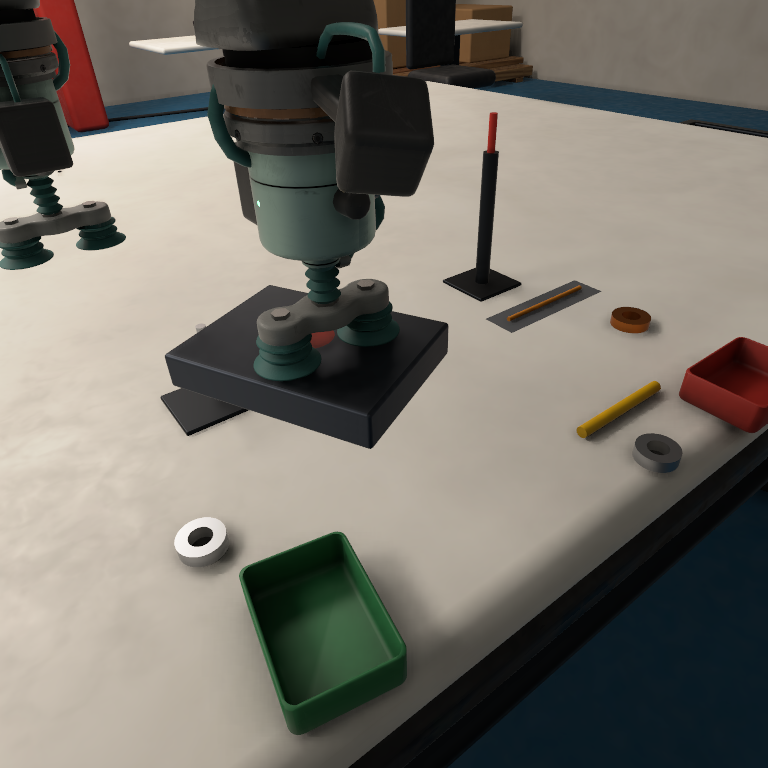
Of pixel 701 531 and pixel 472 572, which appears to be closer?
pixel 472 572

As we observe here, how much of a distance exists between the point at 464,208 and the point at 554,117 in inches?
32.44

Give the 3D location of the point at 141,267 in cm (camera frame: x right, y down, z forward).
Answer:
(-38.2, -18.3, 92.0)

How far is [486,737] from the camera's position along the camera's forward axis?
1032 millimetres

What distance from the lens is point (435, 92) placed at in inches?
82.13

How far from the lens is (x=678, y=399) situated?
60.3 cm

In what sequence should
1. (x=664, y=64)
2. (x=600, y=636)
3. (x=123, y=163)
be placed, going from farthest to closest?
(x=664, y=64), (x=123, y=163), (x=600, y=636)

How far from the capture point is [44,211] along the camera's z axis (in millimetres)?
377

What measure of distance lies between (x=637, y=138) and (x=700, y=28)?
498.3 cm

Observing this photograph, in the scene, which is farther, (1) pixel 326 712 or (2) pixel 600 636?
(2) pixel 600 636

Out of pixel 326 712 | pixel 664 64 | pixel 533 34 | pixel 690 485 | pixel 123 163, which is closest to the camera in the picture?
pixel 326 712

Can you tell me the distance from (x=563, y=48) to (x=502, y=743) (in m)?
6.993

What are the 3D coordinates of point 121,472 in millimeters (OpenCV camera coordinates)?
(-243, 82, 541)

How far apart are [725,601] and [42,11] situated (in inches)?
231.79

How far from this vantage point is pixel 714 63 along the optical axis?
5186 millimetres

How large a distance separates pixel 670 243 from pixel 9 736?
0.993 meters

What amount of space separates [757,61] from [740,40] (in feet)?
0.779

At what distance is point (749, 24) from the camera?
4.871 metres

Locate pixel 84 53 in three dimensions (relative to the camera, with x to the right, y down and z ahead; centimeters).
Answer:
(-250.8, -276.8, 489.1)

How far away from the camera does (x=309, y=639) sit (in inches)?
15.63

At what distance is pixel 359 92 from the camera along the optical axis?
153mm

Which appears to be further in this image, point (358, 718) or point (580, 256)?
point (580, 256)

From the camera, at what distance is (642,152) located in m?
1.363
